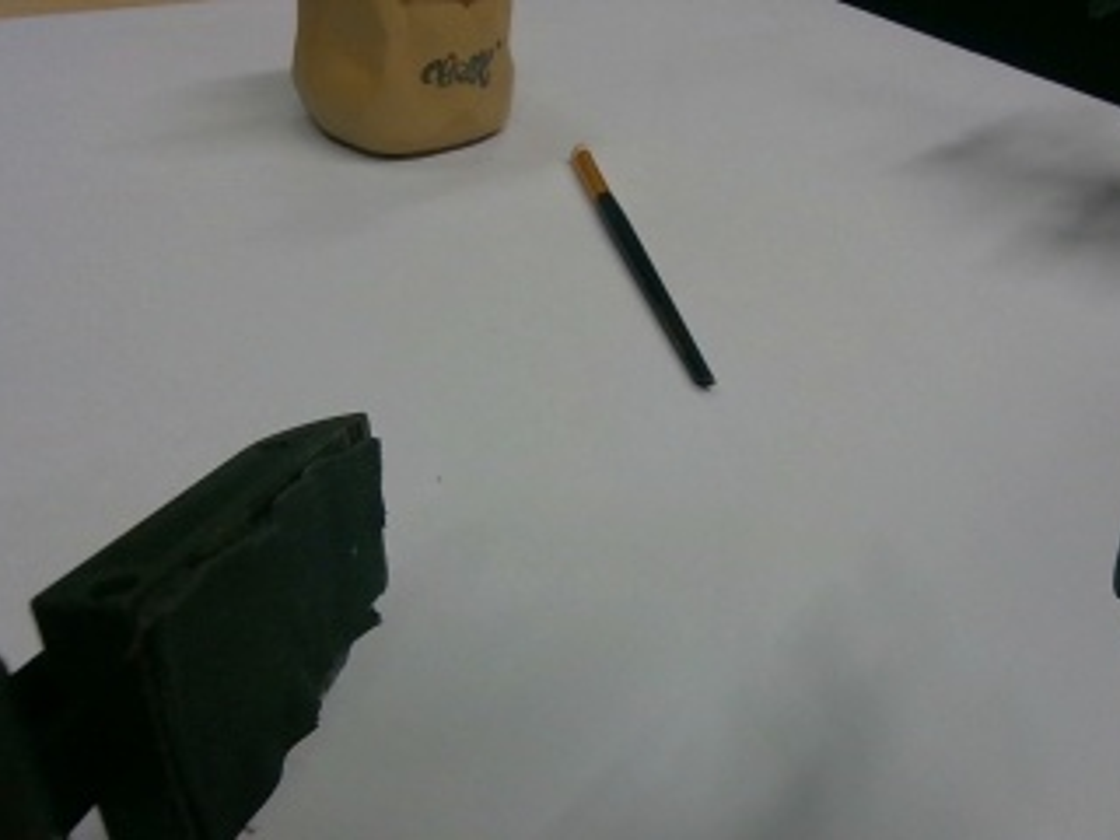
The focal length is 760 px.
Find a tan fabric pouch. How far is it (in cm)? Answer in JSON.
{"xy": [404, 64], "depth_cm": 26.8}
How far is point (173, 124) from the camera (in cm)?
28.1
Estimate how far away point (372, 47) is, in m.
0.26
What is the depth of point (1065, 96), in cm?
54.8
